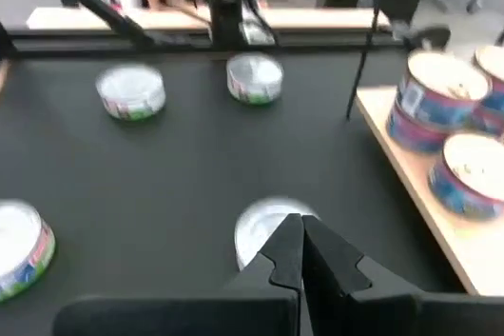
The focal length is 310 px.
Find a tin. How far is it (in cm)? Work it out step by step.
Position in the image: (11, 238)
Edge pixels: (11, 200), (11, 296)
Apparent size = 296 - 200 = 96 px
Actual size ≈ 8.7 cm
Distance from the camera = focal length * actual size / apparent size = 310 * 8.7 / 96 = 28.1 cm
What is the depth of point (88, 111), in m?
0.424
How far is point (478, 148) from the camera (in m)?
0.307
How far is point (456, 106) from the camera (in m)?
0.303
